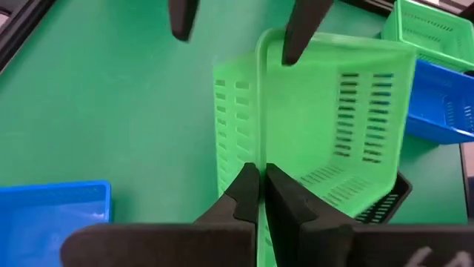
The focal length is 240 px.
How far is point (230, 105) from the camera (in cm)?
12.9
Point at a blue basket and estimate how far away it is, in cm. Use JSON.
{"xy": [433, 81], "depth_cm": 40.8}
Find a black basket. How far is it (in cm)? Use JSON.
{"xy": [378, 215], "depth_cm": 30.3}
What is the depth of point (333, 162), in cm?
22.9
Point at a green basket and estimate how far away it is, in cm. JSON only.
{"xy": [312, 115], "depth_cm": 20.8}
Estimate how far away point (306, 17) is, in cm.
7.6
